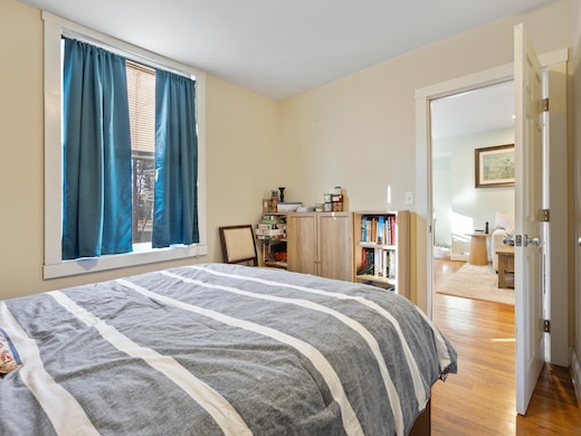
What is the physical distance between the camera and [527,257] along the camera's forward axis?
63.6 inches

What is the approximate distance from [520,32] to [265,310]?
189 cm

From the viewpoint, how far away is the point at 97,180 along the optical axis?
2.31 metres

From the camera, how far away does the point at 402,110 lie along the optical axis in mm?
2741

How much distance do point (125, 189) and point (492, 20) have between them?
3.15 meters

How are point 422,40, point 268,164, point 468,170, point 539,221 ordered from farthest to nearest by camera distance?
point 468,170
point 268,164
point 422,40
point 539,221

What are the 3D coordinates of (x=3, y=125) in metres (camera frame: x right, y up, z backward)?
(-1.84, 0.59, -1.97)

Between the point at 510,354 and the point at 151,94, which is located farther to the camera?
the point at 151,94

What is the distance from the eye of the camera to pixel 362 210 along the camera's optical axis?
2890 millimetres

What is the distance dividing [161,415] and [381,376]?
0.65m

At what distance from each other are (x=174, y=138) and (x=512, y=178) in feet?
19.3

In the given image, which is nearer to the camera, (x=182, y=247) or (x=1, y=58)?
(x=1, y=58)

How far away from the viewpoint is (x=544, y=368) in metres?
2.05

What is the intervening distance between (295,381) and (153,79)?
9.58 ft

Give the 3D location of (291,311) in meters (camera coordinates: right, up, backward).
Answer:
(0.00, -0.35, -1.13)

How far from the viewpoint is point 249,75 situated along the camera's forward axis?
3098mm

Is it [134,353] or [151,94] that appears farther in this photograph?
[151,94]

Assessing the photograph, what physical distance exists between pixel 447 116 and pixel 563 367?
3.90 metres

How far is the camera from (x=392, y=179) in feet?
9.26

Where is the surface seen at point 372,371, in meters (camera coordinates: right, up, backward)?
(0.25, -0.47, -0.91)

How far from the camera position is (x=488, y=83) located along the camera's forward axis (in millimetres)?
2287

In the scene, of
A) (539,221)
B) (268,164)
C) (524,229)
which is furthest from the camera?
(268,164)

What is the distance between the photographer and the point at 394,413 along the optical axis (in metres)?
0.94
